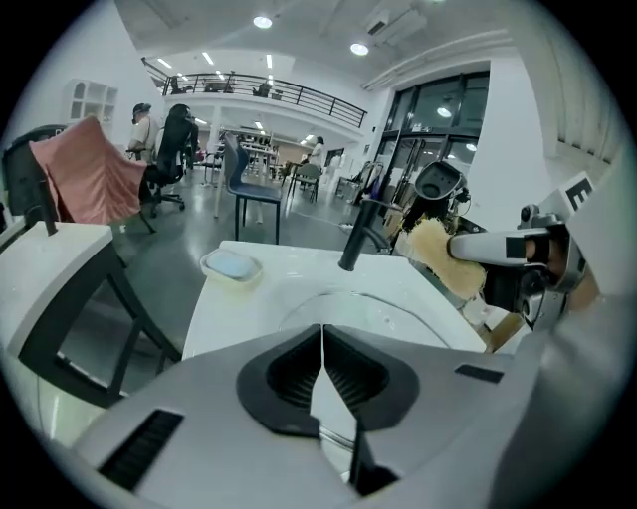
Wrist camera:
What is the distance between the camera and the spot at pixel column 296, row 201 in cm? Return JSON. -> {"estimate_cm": 271.4}
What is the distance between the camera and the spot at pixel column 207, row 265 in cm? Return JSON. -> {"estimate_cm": 21.8}
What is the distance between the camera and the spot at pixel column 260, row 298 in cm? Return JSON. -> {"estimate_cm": 23.2}
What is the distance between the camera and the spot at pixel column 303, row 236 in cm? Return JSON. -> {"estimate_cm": 162.6}
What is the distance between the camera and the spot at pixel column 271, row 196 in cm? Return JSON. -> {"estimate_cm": 102.3}
